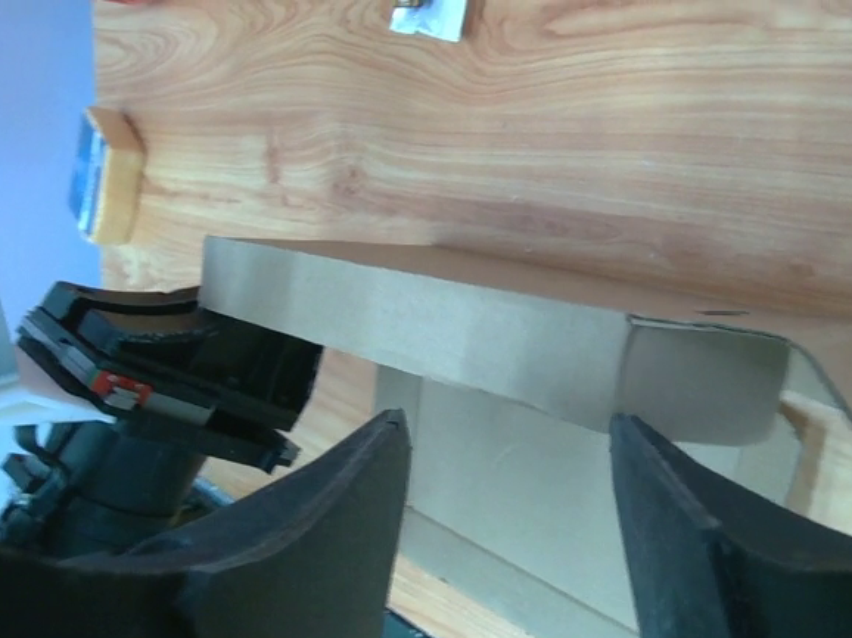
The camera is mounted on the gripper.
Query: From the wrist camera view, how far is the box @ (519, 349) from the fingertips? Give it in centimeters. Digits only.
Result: 3.0
